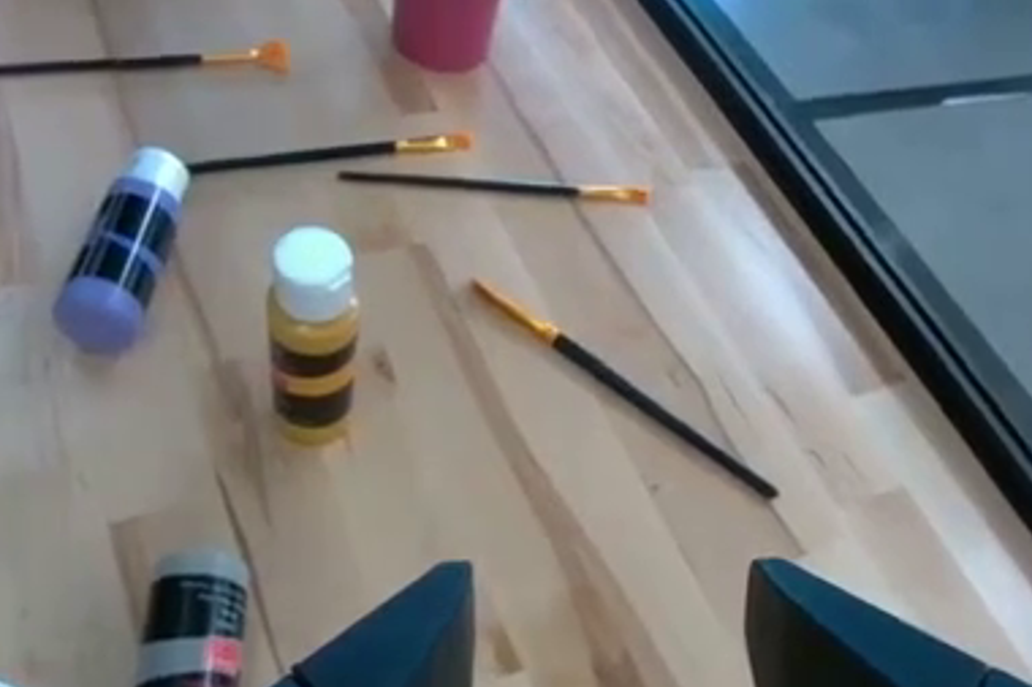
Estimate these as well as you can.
**Question:** Would the camera flash's light be weaker by the time it reached the yellow bottle at (313, 300) than at the dark-handled paintbrush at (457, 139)?
**Answer:** no

**Question:** Would rotating the camera to the left push the yellow bottle at (313, 300) further from the centre of view?
**Answer:** no

**Question:** With depth measured from the camera, does `depth(the yellow bottle at (313, 300)) > depth(the dark-handled paintbrush)` hold?
**Answer:** no

